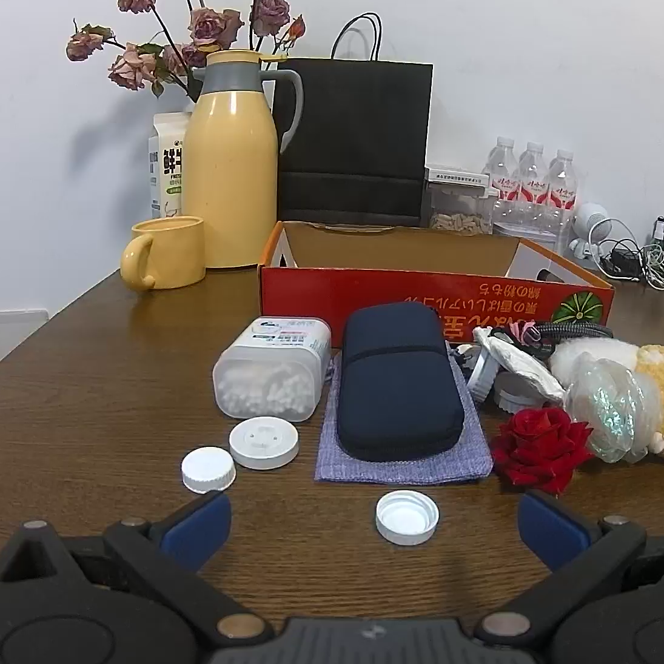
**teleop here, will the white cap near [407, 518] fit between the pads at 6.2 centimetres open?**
Yes.

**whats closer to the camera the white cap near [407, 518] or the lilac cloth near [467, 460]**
white cap

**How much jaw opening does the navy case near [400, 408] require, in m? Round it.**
0.07

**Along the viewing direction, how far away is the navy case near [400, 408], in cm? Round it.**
26

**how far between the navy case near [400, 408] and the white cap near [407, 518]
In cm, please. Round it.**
7

